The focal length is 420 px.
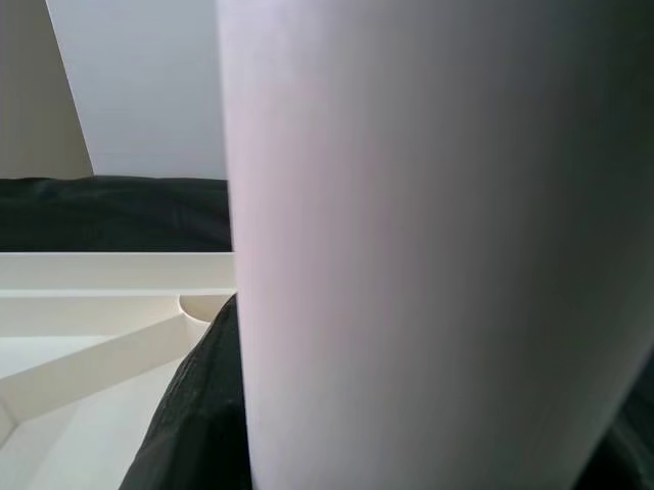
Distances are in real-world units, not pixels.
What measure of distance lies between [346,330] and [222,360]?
0.086 ft

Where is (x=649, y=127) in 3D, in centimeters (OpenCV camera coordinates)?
(3.4, -1.2, 4.4)

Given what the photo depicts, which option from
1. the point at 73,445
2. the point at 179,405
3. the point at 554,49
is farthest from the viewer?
the point at 73,445

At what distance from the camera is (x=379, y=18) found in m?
0.041

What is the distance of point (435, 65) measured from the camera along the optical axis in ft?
0.137

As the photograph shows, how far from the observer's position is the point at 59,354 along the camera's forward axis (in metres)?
0.267

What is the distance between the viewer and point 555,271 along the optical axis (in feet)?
0.161

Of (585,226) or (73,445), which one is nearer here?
(585,226)

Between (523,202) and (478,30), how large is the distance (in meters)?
0.019

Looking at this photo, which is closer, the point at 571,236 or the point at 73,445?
the point at 571,236

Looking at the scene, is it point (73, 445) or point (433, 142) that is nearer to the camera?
point (433, 142)

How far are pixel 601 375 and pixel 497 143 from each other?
1.58 inches

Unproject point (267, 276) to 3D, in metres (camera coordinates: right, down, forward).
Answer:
(-0.009, 0.005, 0.060)

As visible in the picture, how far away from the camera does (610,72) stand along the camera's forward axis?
4.1cm

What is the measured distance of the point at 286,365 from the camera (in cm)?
6.1

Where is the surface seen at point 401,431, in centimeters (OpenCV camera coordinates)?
(1.0, 2.7, 5.8)

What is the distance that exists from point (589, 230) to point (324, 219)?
3.1cm

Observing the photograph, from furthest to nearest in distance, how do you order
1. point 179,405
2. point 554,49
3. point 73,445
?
point 73,445, point 179,405, point 554,49

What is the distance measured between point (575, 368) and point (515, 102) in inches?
1.49

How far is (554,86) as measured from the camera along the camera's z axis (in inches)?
1.63

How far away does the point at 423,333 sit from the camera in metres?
0.052

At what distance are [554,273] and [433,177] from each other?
0.063 feet

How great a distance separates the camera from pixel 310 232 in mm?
53
